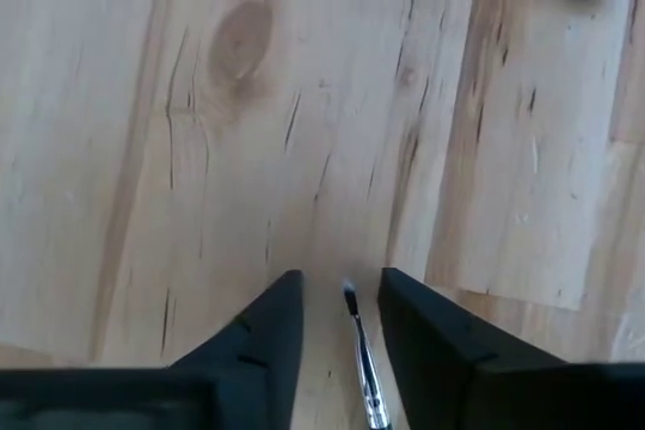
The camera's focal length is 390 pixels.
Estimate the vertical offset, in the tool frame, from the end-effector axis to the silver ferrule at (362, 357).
down by 0.017 meters
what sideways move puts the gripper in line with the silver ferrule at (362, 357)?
right by 0.004 meters
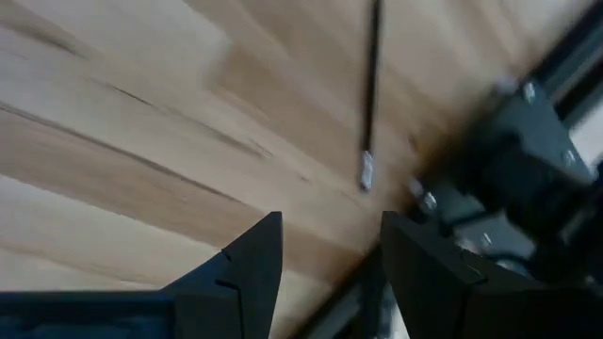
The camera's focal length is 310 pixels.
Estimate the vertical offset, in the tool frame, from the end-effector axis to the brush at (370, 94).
up by 0.029 meters
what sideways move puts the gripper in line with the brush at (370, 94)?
right by 0.034 meters
